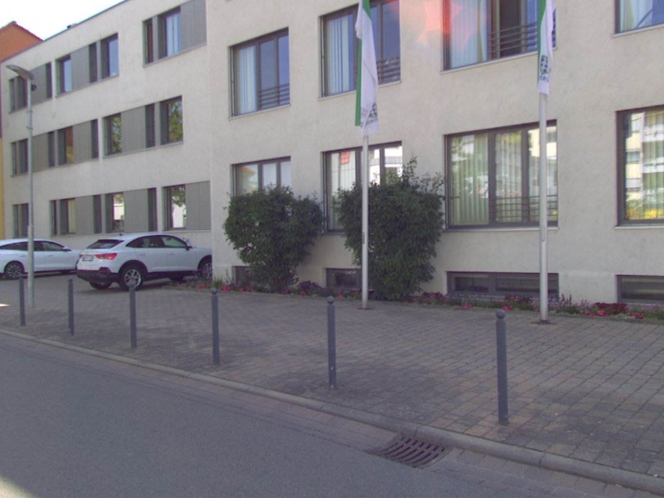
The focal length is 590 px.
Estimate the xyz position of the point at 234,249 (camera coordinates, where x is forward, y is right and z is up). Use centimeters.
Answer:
(1653, -273, 0)

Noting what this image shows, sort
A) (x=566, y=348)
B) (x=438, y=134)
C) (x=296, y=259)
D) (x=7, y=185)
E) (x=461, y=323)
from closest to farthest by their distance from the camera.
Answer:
(x=566, y=348)
(x=461, y=323)
(x=438, y=134)
(x=296, y=259)
(x=7, y=185)

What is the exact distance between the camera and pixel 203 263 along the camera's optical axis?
18080 millimetres

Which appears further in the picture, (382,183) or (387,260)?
(382,183)

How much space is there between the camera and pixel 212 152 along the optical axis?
17.0m

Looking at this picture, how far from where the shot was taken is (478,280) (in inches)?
513

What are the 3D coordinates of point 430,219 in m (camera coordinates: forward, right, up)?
(11.37, 1.91, 0.54)

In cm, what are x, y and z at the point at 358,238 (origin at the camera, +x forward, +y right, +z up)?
(1156, 52, 19)

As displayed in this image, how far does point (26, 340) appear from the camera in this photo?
30.2 feet

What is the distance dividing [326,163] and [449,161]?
3.39 meters

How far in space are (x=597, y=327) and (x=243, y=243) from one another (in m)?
7.70

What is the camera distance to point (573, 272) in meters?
10.8

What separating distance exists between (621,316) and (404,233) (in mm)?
3909

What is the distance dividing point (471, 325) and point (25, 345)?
22.4 ft

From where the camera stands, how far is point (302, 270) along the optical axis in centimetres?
1493

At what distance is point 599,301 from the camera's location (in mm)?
10495

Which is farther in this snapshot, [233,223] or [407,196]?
[233,223]

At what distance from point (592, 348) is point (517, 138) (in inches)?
224

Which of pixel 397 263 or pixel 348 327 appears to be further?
pixel 397 263

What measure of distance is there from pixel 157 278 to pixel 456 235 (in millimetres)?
8880

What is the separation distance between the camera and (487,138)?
12.2 meters

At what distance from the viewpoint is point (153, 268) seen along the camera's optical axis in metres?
16.6

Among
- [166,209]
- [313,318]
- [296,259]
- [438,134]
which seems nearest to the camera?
[313,318]
